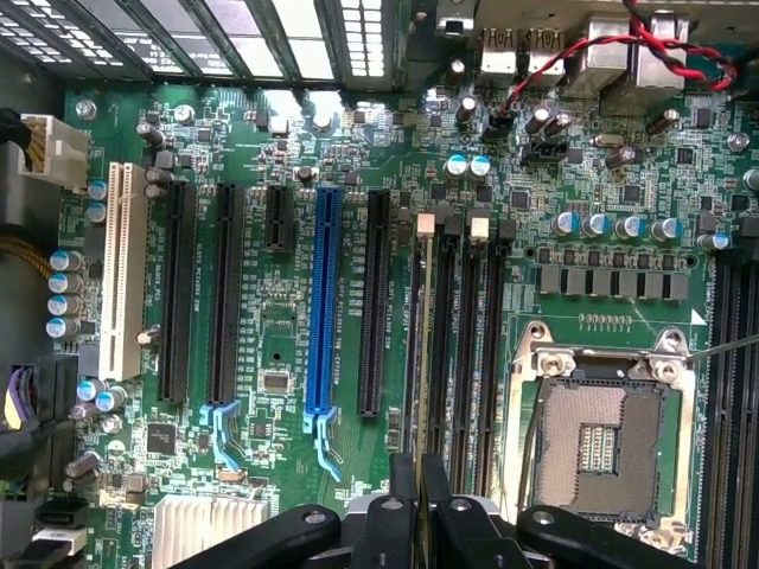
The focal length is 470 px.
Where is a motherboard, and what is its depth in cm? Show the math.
Position in the image: (357, 142)
Edge pixels: (49, 326), (710, 328)
Span in pixels = √((710 − 49)² + (328 − 326)²) = 661 px
Real span ≈ 27.2 cm
Depth = focal length × real span / span in pixels = 470 × 27.2 / 661 = 19.3 cm
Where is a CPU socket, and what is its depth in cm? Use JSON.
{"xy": [599, 445], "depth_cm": 19.2}
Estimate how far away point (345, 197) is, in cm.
19.5
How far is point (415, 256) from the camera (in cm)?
19.4
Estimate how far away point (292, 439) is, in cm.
19.6
